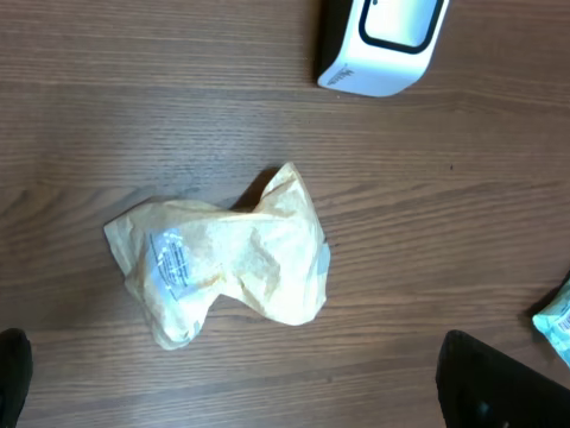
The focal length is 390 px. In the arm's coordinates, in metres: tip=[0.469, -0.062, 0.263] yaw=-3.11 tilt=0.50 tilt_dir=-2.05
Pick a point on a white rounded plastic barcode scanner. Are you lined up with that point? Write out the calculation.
White rounded plastic barcode scanner: pixel (378, 45)
Where the gripper would land: (155, 248)
Offset right in the picture ≈ 0.184 m
Offset up in the picture ≈ 0.173 m
Picture right, in the arm's axes = (cos(yaw), sin(yaw)) = (cos(-3.11), sin(-3.11)) = (-1.000, -0.032)
Picture up, in the arm's axes = (-sin(yaw), cos(yaw)) = (0.032, -1.000)
Move = offset right × picture right + offset up × picture up = 0.184 × (-1.000, -0.032) + 0.173 × (0.032, -1.000) = (-0.178, -0.179) m
Target = tip + move = (0.469, -0.062) + (-0.178, -0.179) = (0.291, -0.241) m
Length of the move = √((-0.178)² + (-0.179)²) = 0.252 m
Lined up (within 0.02 m)? 0.252 ≥ 0.02, so no
